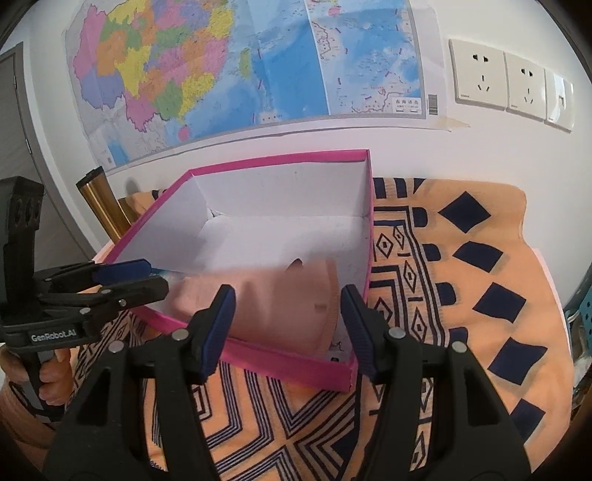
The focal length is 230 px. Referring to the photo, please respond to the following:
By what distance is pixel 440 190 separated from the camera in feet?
0.83

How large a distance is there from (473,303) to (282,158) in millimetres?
295

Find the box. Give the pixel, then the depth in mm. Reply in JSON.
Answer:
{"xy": [281, 159], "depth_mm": 293}

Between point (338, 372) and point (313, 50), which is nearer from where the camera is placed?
point (338, 372)

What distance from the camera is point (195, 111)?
0.33 meters

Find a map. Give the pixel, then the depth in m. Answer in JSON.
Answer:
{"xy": [259, 67], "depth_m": 0.256}

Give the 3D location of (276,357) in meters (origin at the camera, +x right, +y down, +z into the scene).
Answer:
(-0.006, 0.072, 0.118)

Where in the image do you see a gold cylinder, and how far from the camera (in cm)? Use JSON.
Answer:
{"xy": [104, 204], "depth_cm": 40.4}

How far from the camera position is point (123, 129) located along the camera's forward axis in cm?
41.8

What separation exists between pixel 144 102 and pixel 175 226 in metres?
0.29

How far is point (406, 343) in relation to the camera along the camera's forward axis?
6.6 cm

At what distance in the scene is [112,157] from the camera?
1.661 feet

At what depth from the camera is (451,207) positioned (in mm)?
253

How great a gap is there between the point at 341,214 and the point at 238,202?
16.7cm

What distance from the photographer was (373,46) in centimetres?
19.2

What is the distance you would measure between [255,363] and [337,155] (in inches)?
9.40

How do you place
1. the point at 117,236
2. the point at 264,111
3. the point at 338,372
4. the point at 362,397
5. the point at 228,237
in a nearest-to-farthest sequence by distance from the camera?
the point at 338,372 < the point at 362,397 < the point at 264,111 < the point at 228,237 < the point at 117,236

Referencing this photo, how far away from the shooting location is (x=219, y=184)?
1.169ft

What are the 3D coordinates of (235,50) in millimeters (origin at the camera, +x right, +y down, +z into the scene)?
(-74, -264, 245)

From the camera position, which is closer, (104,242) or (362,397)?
(362,397)
